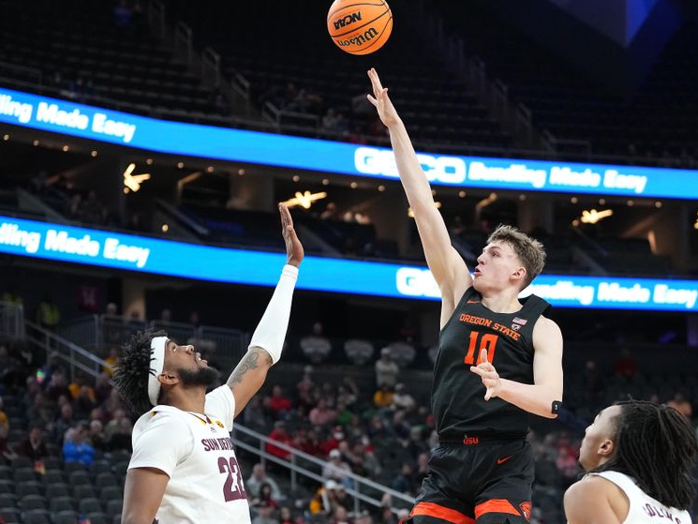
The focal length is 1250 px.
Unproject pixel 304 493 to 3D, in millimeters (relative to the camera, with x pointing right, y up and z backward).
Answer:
(-644, -3315, -17969)

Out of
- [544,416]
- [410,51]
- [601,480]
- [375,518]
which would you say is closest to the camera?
[601,480]

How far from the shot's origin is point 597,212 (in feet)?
111

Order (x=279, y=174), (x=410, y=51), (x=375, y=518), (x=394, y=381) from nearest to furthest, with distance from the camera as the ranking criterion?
(x=375, y=518) → (x=394, y=381) → (x=279, y=174) → (x=410, y=51)

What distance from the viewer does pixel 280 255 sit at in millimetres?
26837

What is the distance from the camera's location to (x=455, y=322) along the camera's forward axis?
5.49 m

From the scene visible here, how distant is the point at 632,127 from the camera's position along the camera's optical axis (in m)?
33.3

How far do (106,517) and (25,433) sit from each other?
266 centimetres

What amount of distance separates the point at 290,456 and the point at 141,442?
14209 millimetres

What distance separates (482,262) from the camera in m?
5.53

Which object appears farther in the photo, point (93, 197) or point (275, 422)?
point (93, 197)

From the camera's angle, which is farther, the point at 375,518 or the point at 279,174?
the point at 279,174

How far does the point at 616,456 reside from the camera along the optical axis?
4.37 meters

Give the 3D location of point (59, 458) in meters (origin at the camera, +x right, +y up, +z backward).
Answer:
(-3.86, -2.62, -16.70)

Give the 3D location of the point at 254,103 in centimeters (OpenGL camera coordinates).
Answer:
(-228, 381, -3011)

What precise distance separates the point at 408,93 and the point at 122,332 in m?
12.3

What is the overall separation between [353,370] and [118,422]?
863 centimetres

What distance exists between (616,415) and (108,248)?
21.2m

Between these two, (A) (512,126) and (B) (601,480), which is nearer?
(B) (601,480)

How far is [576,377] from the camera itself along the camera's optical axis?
2688cm

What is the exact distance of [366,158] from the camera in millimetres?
28599

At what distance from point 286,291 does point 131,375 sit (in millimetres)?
1016

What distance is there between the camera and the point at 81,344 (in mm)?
22860
